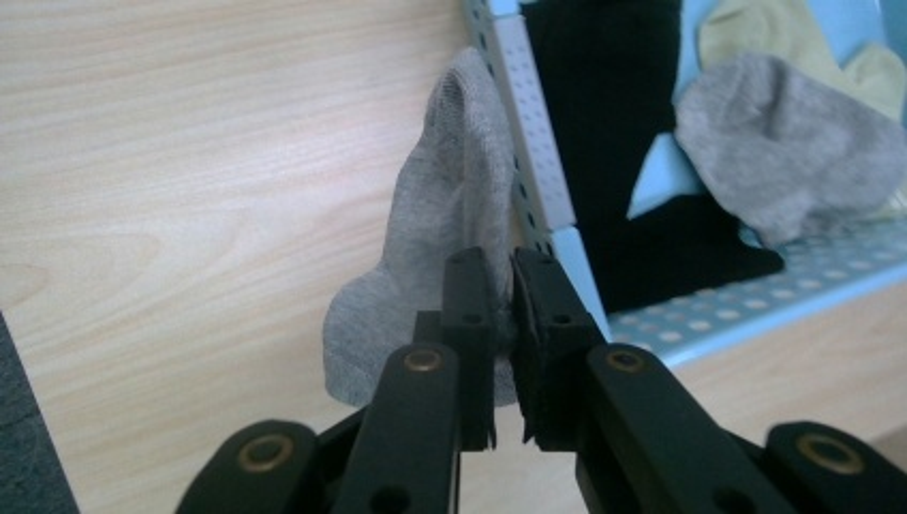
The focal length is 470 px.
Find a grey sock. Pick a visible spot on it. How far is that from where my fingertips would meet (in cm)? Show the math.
Where the fingertips would meet: at (493, 288), depth ≈ 11.4 cm
Grey sock: at (798, 155), depth ≈ 23.7 cm
Ahead = object depth - fingertip depth = 23.7 - 11.4 = 12.3 cm
Right of the fingertips ≈ 16.8 cm
Down from the fingertips ≈ -6.0 cm
Distance = √(ahead² + right² + down²) = √(12.3² + 16.8² + (-6.0)²) = 21.7 cm
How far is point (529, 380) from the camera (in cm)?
8.6
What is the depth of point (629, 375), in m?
0.07
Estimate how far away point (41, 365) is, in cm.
21.4
